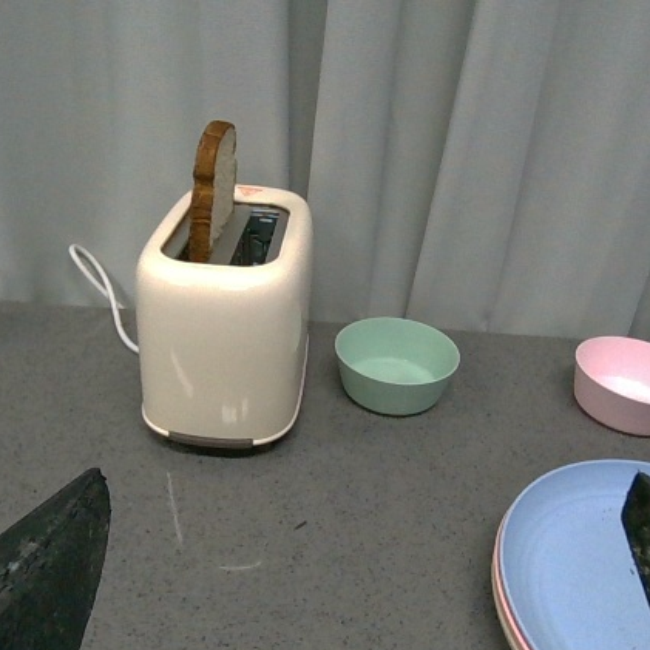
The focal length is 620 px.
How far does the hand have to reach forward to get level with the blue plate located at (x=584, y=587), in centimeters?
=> 20.9 cm.
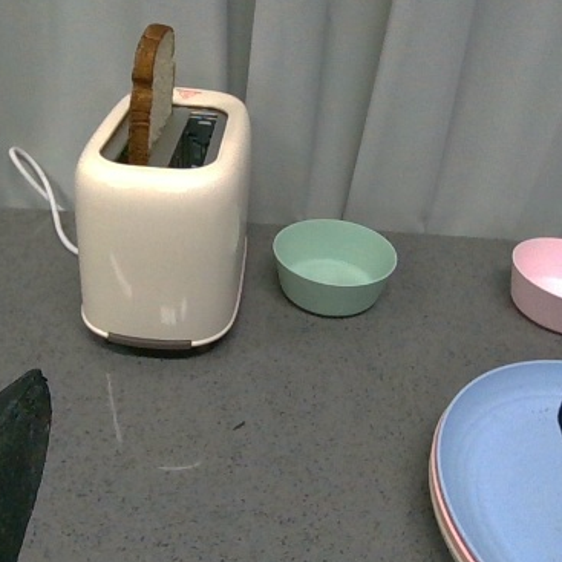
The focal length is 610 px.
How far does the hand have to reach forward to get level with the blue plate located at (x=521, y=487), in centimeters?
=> 20.8 cm.
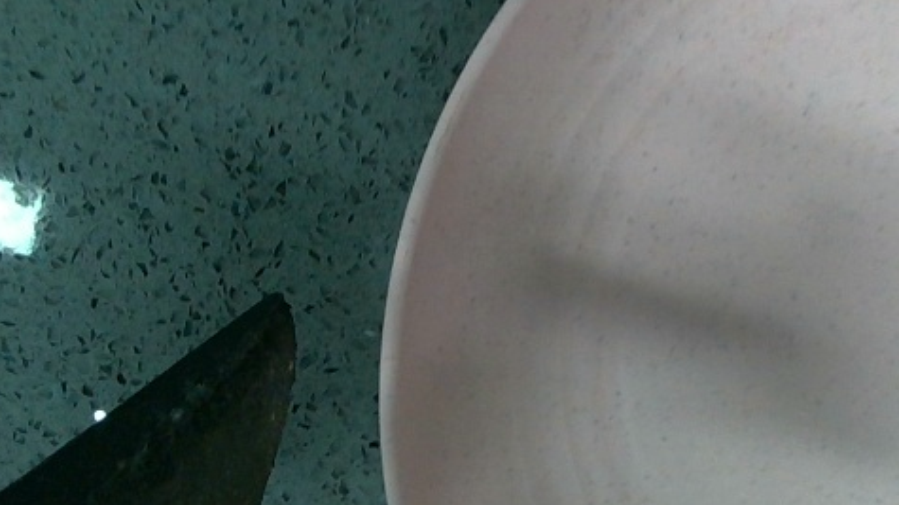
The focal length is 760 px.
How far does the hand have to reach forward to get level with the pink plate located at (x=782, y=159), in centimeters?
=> 4.9 cm.
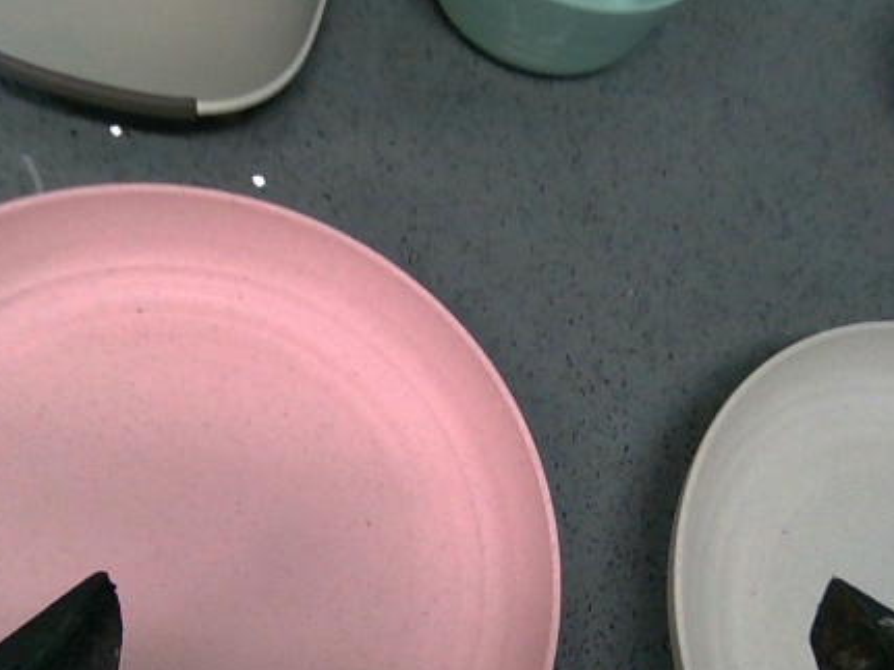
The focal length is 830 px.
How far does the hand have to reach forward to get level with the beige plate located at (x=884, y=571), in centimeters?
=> 14.5 cm.
